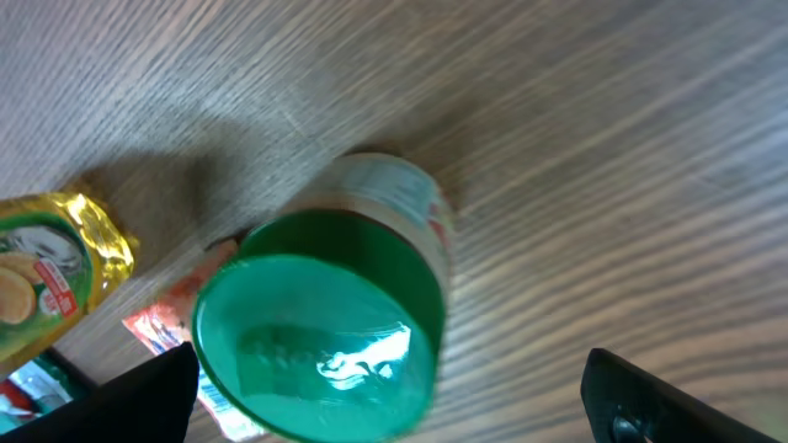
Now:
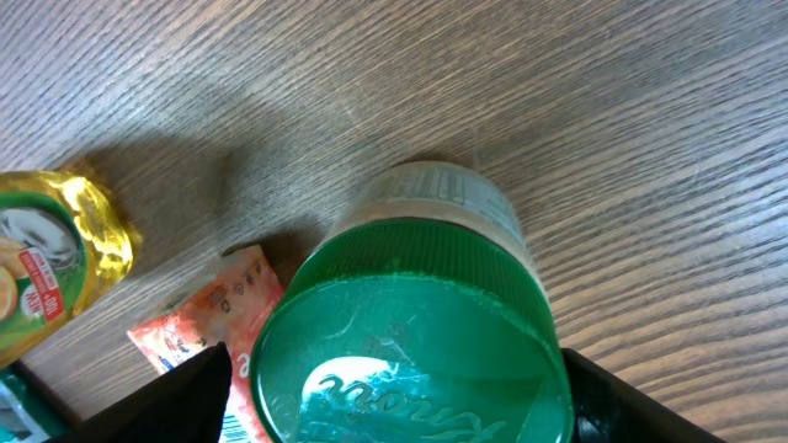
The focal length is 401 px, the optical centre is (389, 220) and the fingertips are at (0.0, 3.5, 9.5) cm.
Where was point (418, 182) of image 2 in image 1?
[338, 176]
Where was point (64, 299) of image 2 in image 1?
[76, 299]
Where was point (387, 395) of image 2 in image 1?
[296, 350]
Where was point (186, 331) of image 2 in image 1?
[167, 317]
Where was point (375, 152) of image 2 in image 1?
[317, 149]
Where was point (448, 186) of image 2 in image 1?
[362, 177]
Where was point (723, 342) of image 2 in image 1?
[655, 294]
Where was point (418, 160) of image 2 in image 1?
[354, 153]
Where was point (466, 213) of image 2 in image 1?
[363, 200]
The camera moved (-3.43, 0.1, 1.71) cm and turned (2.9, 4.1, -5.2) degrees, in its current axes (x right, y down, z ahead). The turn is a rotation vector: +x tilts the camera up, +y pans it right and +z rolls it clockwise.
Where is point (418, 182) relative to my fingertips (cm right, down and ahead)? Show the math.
In image 1: (338, 176)
Lens distortion: small
With the camera's turn undone = (338, 176) rotated by (-2.9, -4.1, 5.2) degrees = (312, 190)
Parallax in x = 312 - 418 = -106 px
Pixels from centre = 312 - 389 = -77 px
Depth = (focal length * move right - pixels from centre * move ahead) / parallax = (401 * (-3.43) - (-77) * 1.71) / (-106) = (-1375.43 - (-131.67)) / (-106) = -1243.76 / (-106) = 11.7 cm
Right of the camera = (x - centre x) * depth / focal length = (418 - 389) * 11.7 / 401 = 0.8 cm
Down from the camera = (y - centre y) * depth / focal length = (182 - 220) * 11.7 / 401 = -1.1 cm
Offset = (right, down, depth) - fingertips = (0.8, -1.1, 11.7) - (0.0, 3.5, 9.5) = (0.8, -4.6, 2.2) cm
Between the fingers? no
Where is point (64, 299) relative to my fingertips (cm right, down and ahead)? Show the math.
In image 1: (76, 299)
Lens distortion: small
With the camera's turn undone = (76, 299) rotated by (-2.9, -4.1, 5.2) degrees = (16, 294)
Parallax in x = 16 - 64 = -48 px
Pixels from centre = 16 - 389 = -373 px
Depth = (focal length * move right - pixels from centre * move ahead) / parallax = (401 * (-3.43) - (-373) * 1.71) / (-48) = (-1375.43 - (-637.83)) / (-48) = -737.6 / (-48) = 15.4 cm
Right of the camera ≈ -12.7 cm
Down from the camera ≈ 3.1 cm
Offset = (right, down, depth) - fingertips = (-12.7, 3.1, 15.4) - (0.0, 3.5, 9.5) = (-12.7, -0.4, 5.9) cm
Between the fingers? no
